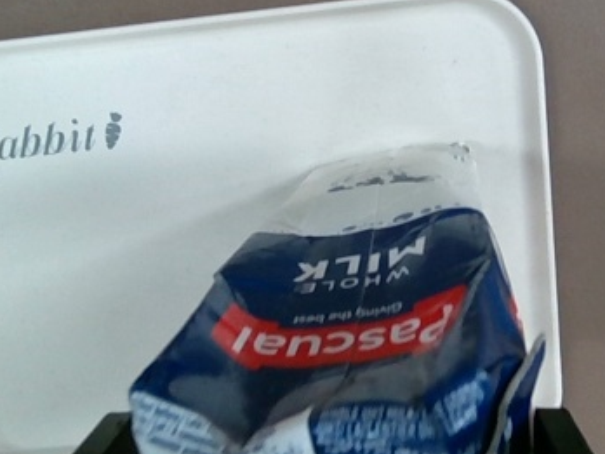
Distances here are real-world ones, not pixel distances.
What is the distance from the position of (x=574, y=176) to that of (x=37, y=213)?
0.243 meters

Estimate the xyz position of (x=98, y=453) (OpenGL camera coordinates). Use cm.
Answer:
(-3.9, -4.3, -13.8)

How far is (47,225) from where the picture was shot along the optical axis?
0.321 metres

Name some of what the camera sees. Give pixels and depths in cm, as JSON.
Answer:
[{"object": "tray", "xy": [84, 277], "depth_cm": 32.6}, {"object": "crumpled carton", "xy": [343, 348], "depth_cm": 13.0}]

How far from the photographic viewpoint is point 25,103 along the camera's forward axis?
0.308 metres

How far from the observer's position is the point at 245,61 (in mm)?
289

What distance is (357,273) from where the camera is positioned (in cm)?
16.2

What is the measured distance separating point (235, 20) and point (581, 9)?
14.8 centimetres

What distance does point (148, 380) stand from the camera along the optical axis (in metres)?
0.119

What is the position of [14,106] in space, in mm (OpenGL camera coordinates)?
(-126, 53, -309)

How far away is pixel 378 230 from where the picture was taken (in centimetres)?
18.6

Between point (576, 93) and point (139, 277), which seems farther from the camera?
point (139, 277)

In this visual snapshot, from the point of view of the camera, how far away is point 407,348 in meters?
0.125

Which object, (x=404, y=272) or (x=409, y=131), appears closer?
(x=404, y=272)

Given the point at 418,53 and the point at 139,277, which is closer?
the point at 418,53

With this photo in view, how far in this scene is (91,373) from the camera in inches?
13.36

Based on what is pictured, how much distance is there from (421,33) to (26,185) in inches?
7.42

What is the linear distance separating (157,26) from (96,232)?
3.83 inches
